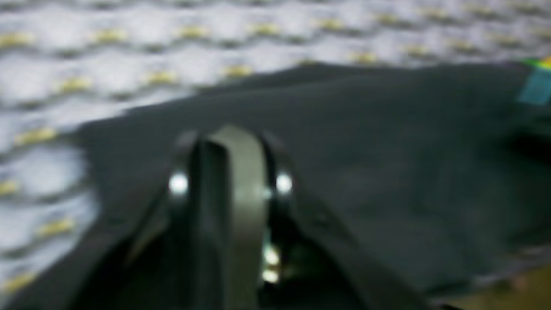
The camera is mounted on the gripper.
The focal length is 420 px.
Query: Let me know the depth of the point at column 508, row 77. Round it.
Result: About 25 centimeters.
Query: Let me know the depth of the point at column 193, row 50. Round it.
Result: About 20 centimeters.
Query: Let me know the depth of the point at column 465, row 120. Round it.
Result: About 24 centimeters.
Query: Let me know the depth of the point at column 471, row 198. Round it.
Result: About 24 centimeters.
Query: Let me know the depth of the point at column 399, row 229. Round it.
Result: About 22 centimeters.
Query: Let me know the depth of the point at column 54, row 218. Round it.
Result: About 16 centimeters.
